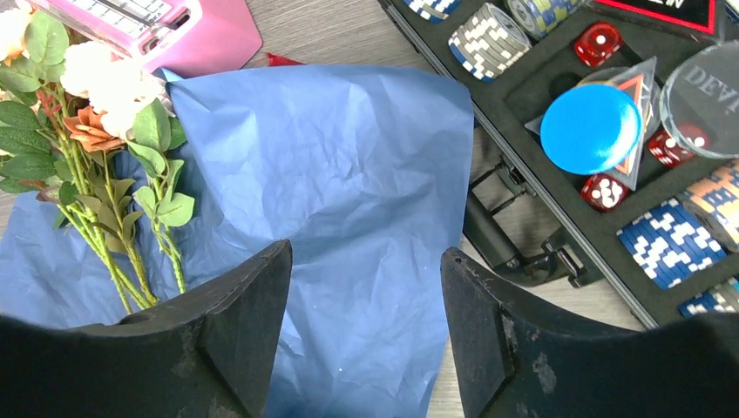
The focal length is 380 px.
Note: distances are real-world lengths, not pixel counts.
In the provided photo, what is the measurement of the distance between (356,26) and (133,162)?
27.5cm

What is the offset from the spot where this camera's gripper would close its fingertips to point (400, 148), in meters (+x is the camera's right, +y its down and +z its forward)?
(0.022, -0.057, 0.093)

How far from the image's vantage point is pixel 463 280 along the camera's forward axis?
11.0 centimetres

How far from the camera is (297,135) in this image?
257mm

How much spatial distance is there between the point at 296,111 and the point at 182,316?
19.7cm

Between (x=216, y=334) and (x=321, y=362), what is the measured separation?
0.290 m

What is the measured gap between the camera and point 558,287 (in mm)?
277

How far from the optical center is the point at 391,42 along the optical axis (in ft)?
0.993

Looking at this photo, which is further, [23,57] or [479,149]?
[23,57]

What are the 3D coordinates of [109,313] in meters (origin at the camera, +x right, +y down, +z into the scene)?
(-0.302, 0.118, 0.429)

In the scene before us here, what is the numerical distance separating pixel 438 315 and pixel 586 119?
6.83 inches

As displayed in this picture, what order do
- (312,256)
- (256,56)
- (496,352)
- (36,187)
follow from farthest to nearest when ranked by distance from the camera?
(36,187)
(256,56)
(312,256)
(496,352)

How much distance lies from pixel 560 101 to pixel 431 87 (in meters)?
0.074

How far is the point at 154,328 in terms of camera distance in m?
0.064

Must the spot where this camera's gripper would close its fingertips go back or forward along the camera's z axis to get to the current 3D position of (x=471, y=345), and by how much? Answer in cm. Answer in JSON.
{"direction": "back", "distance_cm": 4.7}

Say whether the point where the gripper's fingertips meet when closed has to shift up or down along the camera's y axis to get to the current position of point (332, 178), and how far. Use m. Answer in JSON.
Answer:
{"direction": "up", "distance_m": 0.039}

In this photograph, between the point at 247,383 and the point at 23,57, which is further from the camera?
the point at 23,57

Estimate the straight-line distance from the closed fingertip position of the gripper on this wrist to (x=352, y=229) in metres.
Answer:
0.127

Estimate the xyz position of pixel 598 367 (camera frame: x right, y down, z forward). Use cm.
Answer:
(3.0, 2.1, 5.0)

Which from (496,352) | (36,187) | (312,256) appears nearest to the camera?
(496,352)

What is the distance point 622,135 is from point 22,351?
24.6 centimetres

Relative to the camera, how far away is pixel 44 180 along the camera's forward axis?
38.8 cm

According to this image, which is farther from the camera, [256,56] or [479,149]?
[256,56]

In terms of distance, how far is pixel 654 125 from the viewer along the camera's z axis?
20.9 cm

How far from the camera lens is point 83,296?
17.42 inches

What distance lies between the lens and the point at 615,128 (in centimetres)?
20.5

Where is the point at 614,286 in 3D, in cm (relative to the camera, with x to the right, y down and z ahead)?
(14.3, 4.5, 21.9)
